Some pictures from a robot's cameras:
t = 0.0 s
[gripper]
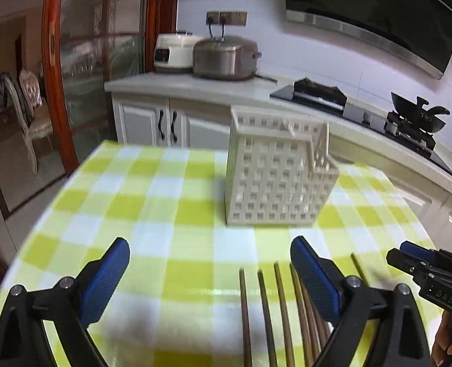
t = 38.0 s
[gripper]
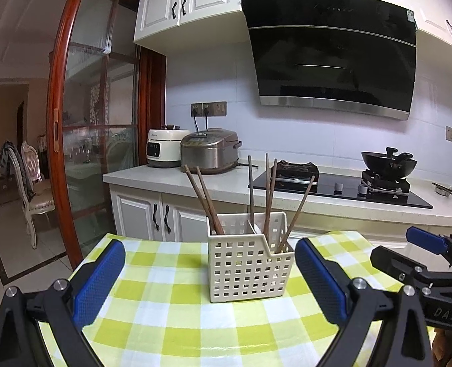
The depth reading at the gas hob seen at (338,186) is 67 cm.
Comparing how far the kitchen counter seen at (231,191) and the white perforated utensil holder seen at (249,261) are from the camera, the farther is the kitchen counter.
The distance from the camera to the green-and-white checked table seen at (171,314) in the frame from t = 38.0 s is 29 cm.
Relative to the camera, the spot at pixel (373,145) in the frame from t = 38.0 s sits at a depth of 96 cm.
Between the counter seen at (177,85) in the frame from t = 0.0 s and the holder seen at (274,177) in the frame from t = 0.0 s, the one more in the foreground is the holder.
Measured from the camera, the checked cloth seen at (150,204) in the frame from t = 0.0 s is 31 cm away.
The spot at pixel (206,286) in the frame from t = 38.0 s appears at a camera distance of 37 cm.
